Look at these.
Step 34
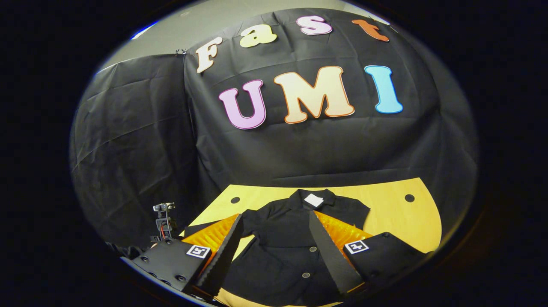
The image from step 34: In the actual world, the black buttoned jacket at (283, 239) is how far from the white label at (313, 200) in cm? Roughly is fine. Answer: 24cm
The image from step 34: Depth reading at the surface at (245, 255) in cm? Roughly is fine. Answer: 36cm
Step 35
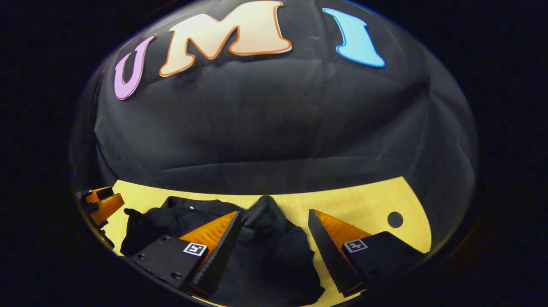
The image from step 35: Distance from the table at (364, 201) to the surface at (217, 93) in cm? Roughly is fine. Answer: 46cm
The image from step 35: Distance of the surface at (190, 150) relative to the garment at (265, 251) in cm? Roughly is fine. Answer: 40cm
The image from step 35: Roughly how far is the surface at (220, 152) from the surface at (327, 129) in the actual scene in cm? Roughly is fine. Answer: 33cm
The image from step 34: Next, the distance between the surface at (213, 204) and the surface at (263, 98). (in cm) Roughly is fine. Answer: 69cm
